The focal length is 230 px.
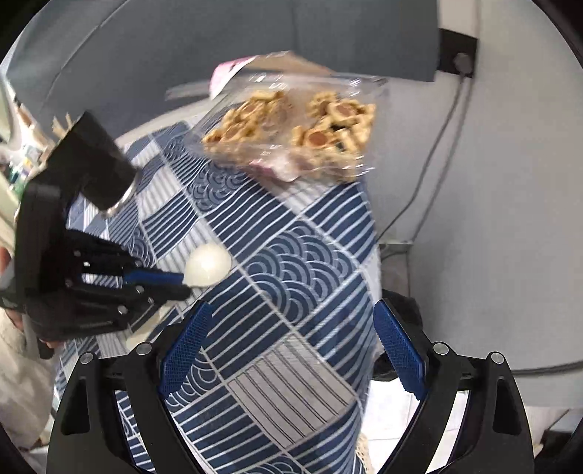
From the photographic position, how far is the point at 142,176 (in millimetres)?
317

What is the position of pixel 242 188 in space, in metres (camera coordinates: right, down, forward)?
(-0.053, -0.053, 0.242)

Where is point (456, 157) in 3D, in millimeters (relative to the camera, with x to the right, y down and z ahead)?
(371, -181, 389)

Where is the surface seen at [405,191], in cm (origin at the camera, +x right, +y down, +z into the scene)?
(31.8, -12.8, 57.4)

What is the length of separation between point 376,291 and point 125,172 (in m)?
0.386

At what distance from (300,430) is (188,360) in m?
0.113

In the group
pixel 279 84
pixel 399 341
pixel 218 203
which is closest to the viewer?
pixel 399 341

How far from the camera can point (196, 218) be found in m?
0.236

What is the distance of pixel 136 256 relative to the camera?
23.4 cm

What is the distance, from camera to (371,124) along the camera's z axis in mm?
205

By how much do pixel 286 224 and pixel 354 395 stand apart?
157 millimetres

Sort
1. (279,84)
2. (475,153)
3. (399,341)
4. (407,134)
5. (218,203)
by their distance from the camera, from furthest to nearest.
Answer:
1. (407,134)
2. (475,153)
3. (279,84)
4. (218,203)
5. (399,341)

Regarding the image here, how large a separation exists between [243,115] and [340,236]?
0.651ft

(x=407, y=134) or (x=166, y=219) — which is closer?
(x=166, y=219)

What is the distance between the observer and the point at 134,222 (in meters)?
0.264

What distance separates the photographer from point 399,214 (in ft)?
2.199

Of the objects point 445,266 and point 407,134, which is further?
point 445,266

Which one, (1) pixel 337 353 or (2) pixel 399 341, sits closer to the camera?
(2) pixel 399 341

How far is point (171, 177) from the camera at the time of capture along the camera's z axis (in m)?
0.288

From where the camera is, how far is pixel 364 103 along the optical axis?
0.233 meters

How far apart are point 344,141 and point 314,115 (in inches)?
3.14

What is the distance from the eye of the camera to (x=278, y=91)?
264 mm

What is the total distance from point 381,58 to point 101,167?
0.477 metres
